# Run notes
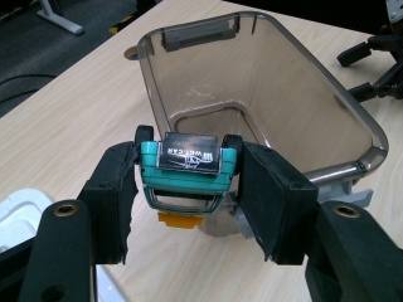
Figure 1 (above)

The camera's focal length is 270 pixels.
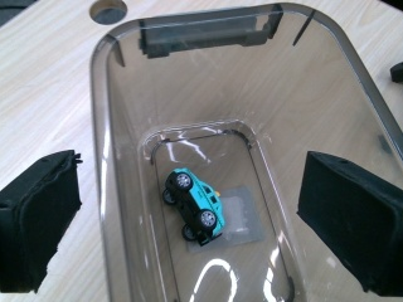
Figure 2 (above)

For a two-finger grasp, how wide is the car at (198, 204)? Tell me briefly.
About 1.5 in across.

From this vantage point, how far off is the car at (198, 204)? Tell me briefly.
Somewhere near 8.7 in.

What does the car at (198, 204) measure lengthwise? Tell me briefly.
It's 2.7 in long.

